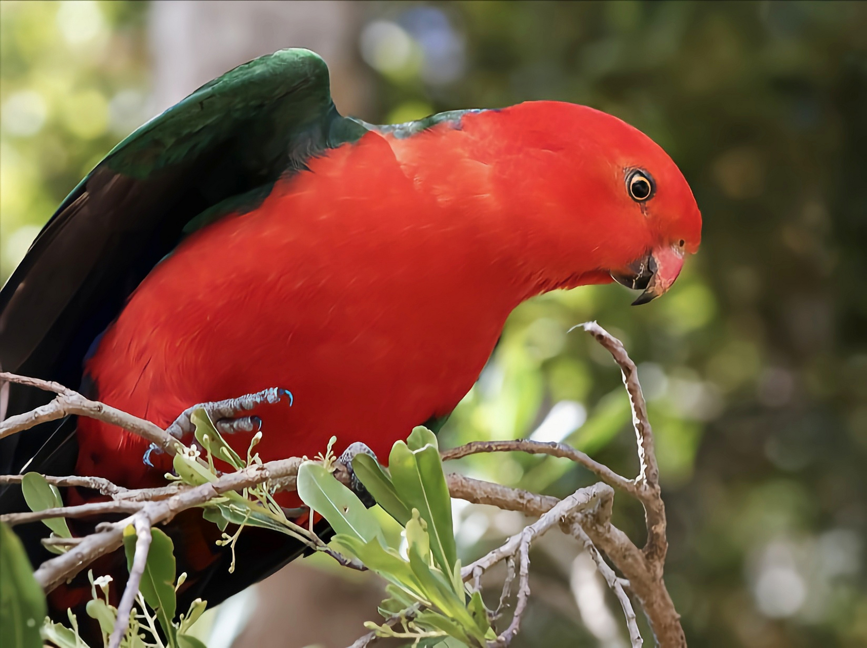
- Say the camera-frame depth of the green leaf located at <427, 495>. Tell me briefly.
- It's about 39.2 cm away.
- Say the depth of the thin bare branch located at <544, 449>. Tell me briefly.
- It's about 46.0 cm away.
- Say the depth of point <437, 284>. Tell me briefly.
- It's about 53.9 cm away.
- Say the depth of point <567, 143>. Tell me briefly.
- It's about 57.1 cm away.
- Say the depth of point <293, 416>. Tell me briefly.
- It's about 55.3 cm away.
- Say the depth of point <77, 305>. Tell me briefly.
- It's about 58.6 cm away.
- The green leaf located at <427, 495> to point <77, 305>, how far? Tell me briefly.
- ~25.3 cm
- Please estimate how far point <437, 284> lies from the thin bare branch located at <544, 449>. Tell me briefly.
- Estimated: 10.4 cm.
